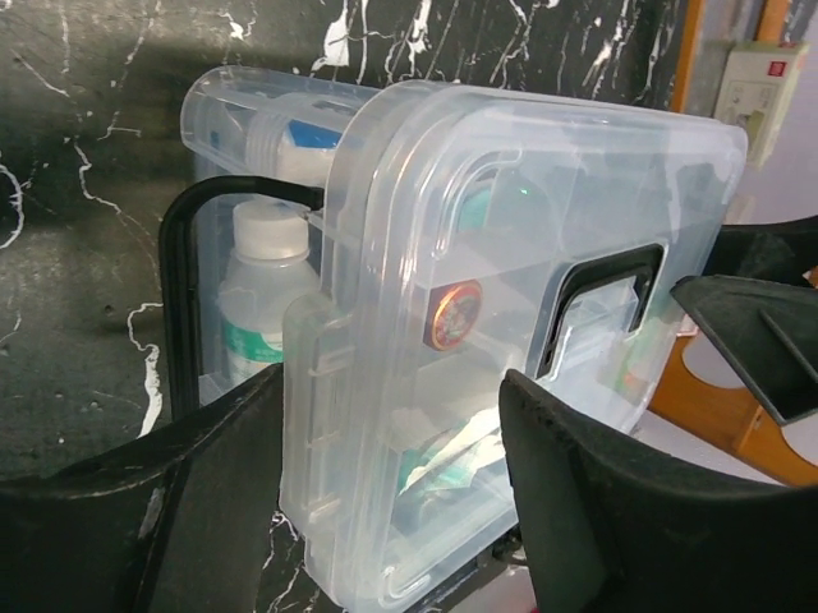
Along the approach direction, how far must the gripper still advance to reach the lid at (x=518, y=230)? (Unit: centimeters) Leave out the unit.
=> 1.7
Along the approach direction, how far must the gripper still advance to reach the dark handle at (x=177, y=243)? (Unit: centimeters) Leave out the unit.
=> 1.5
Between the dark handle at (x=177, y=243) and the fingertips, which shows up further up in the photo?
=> The dark handle at (x=177, y=243).
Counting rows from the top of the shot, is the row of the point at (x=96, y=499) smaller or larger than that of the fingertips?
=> Larger.
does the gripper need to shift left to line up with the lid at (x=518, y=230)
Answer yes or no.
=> No.
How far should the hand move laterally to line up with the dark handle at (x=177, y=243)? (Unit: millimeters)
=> 56 left
